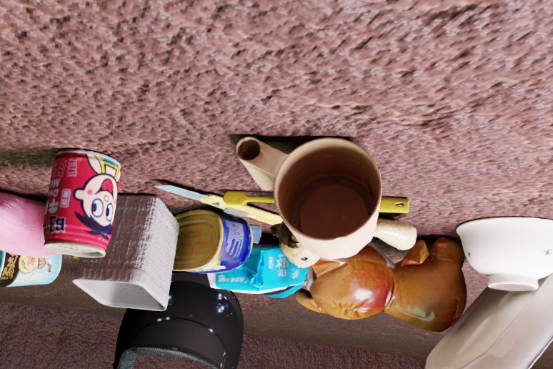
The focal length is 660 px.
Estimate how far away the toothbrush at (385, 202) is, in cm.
67.9
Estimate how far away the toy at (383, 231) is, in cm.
70.1
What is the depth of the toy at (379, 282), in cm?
80.4
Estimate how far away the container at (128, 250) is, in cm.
77.2
